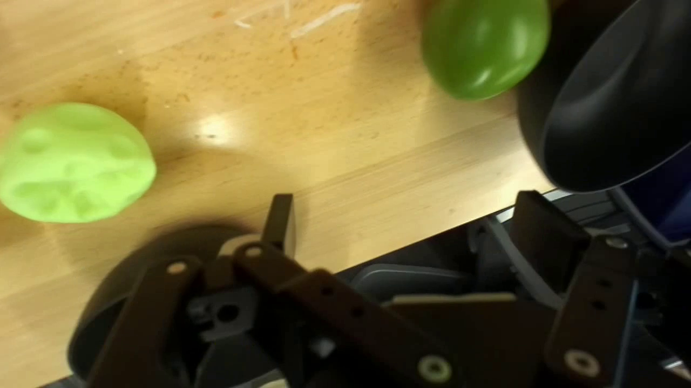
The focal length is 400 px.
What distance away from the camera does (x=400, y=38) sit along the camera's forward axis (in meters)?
0.24

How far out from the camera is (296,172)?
27.8 centimetres

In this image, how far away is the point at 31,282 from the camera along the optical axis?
10.82 inches

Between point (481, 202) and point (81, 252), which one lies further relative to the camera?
point (481, 202)

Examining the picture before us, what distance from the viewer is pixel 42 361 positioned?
332 millimetres

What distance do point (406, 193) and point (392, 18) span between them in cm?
14.1

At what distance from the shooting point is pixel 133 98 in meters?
0.21

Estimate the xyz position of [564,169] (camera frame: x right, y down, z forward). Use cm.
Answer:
(16.9, -2.0, 30.8)

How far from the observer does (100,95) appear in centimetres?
20.9

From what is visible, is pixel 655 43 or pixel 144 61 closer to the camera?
pixel 144 61

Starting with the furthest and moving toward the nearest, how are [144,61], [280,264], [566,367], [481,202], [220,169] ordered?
[481,202] → [220,169] → [144,61] → [280,264] → [566,367]

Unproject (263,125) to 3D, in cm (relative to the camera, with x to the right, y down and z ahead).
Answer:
(-5.2, -4.4, 24.7)

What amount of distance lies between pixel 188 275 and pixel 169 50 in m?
0.15

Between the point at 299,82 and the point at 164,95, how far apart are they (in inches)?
2.96

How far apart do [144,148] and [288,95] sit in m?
0.09

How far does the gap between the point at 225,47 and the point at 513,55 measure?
0.495 feet

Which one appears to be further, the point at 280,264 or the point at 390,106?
the point at 390,106

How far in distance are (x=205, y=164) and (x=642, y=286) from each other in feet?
0.75

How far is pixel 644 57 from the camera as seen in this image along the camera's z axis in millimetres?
295

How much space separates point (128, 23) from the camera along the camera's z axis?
19.2 cm

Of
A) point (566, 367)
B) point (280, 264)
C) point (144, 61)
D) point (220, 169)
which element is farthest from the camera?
point (220, 169)

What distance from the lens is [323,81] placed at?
23.9 centimetres

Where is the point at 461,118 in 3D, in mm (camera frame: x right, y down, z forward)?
(84, -56, 289)
